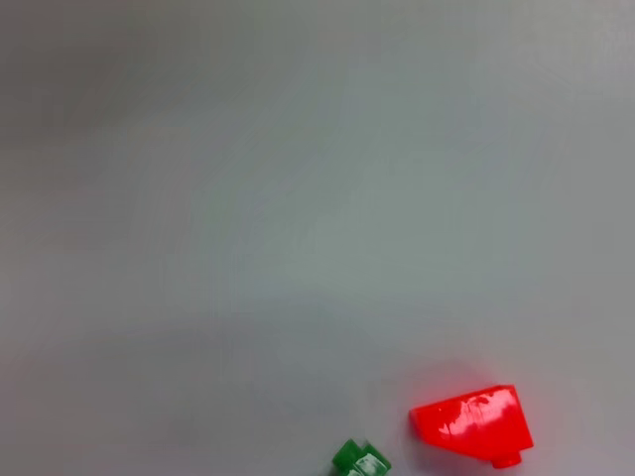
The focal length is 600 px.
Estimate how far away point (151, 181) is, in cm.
21.8
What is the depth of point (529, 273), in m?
0.206
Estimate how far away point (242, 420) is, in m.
0.198
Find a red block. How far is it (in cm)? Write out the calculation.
Location: (470, 423)
Edge pixels: (431, 445), (526, 419)
Size in pixels = √((526 − 431)² + (445 − 419)²) = 98 px
True size ≈ 2.9 cm
Depth = focal length × true size / size in pixels = 600 × 2.9 / 98 = 17.8 cm
